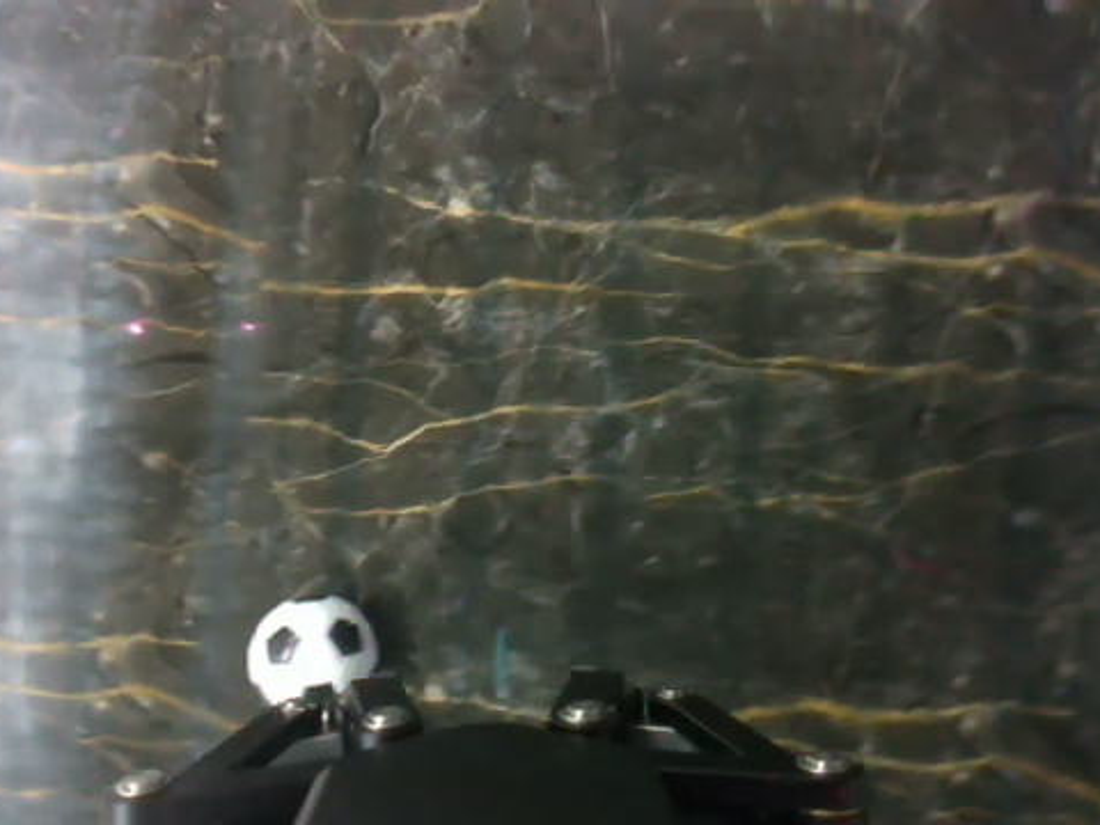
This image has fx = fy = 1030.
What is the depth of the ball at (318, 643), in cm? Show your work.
True span ≈ 3.6 cm
Edge pixels: (247, 659), (372, 632)
Span in the image = √((372 - 247)² + (659 - 632)²) = 128 px
Distance = focal length × true span / span in the image = 1030 × 3.6 / 128 = 29.0 cm
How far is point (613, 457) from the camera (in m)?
0.31
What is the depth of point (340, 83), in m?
0.31
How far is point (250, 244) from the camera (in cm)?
31.4
